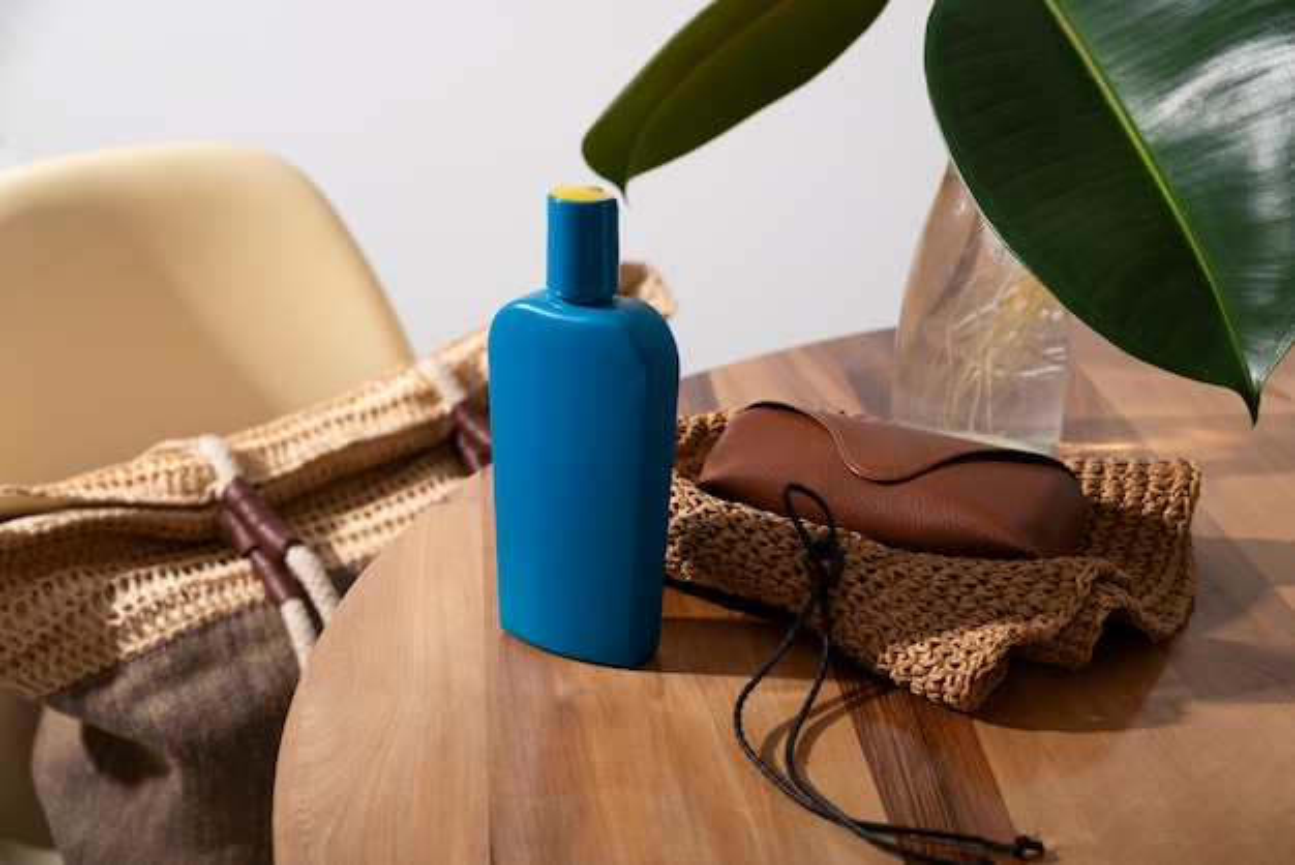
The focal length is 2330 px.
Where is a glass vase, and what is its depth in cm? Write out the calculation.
Pixel: (977, 336)
Edges: (946, 170), (1008, 445)
Span in the image = √((1008 - 946)² + (445 - 170)²) = 282 px
Physical span ≈ 13.5 cm
Distance from the camera = focal length · physical span / span in the image = 2330 · 13.5 / 282 = 111.5 cm
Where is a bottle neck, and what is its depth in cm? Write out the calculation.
Pixel: (582, 247)
Edges: (580, 189), (586, 303)
Span in the image = √((586 - 580)² + (303 - 189)²) = 114 px
Physical span ≈ 4.4 cm
Distance from the camera = focal length · physical span / span in the image = 2330 · 4.4 / 114 = 89.9 cm
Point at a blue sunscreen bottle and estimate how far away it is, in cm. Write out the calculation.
Pixel: (584, 448)
Edges: (580, 187), (584, 659)
Span in the image = √((584 - 580)² + (659 - 187)²) = 472 px
Physical span ≈ 18.6 cm
Distance from the camera = focal length · physical span / span in the image = 2330 · 18.6 / 472 = 91.8 cm
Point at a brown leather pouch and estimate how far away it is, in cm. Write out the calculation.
Pixel: (902, 481)
Edges: (712, 448), (1085, 518)
Span in the image = √((1085 - 712)² + (518 - 448)²) = 380 px
Physical span ≈ 15.8 cm
Distance from the camera = focal length · physical span / span in the image = 2330 · 15.8 / 380 = 96.9 cm
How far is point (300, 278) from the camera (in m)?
1.40
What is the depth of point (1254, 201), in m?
0.82
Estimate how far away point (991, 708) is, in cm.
92.0
